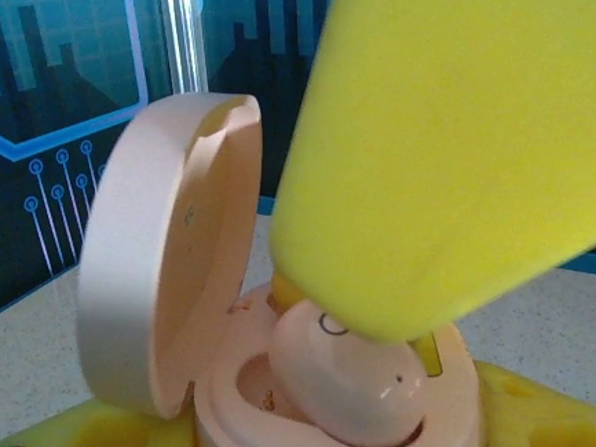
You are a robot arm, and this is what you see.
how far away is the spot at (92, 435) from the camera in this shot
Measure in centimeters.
6.8
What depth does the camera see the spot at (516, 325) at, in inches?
20.4
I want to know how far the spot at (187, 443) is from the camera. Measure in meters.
0.064
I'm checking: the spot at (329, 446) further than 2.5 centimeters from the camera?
Yes
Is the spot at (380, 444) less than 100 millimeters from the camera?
Yes
